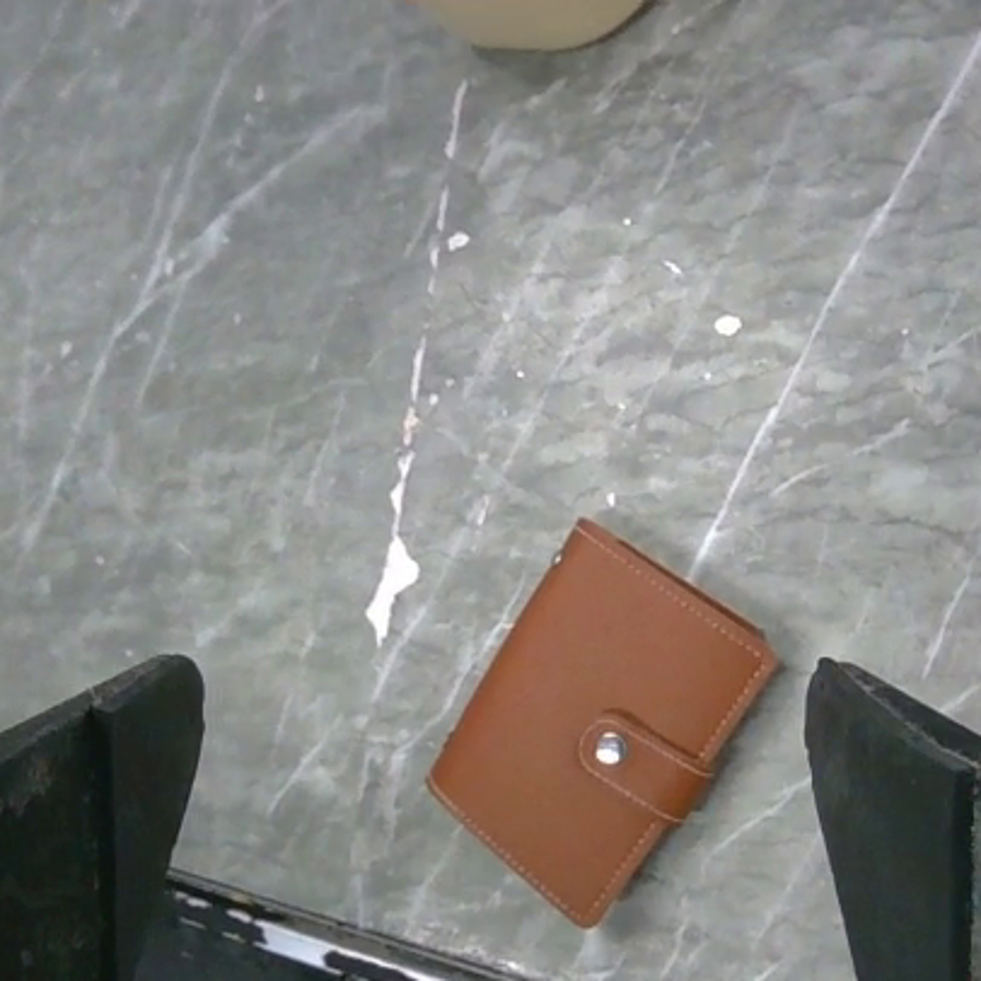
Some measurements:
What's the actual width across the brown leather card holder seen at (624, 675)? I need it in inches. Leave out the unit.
3.2
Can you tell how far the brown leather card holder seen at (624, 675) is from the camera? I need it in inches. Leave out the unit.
13.0
